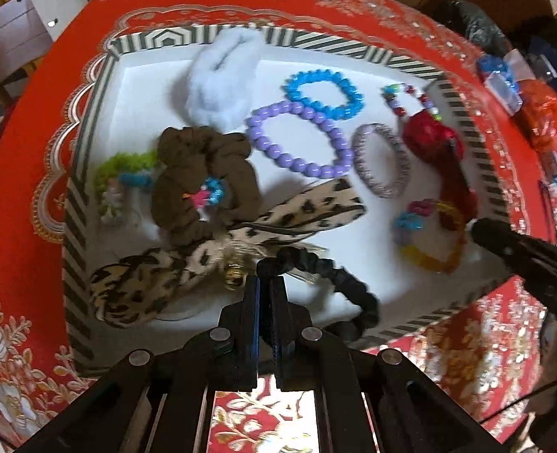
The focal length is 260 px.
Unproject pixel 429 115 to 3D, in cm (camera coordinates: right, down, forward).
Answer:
(14.2, -10.1, 19.5)

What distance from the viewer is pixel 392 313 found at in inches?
6.17

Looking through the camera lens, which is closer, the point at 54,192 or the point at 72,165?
the point at 72,165

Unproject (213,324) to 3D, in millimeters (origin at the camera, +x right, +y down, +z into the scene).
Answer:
(-34, 53, 129)

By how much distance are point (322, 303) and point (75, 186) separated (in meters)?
0.153

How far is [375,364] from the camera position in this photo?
6.7 centimetres

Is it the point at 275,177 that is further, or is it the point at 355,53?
the point at 355,53

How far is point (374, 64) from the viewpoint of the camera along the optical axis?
203 mm

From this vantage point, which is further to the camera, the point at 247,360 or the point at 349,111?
the point at 349,111

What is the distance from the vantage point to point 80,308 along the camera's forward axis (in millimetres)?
96

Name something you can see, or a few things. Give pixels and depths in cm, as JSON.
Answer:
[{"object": "white scrunchie", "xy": [222, 78], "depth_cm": 12.2}, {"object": "black scrunchie", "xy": [350, 284], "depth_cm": 13.1}]

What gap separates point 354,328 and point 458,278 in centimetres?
12.8

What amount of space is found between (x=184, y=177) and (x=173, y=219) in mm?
23

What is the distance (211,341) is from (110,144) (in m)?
0.147

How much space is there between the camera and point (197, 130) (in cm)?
13.2

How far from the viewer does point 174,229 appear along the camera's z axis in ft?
0.393

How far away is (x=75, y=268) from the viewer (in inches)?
3.84

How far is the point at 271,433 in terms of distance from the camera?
120 mm
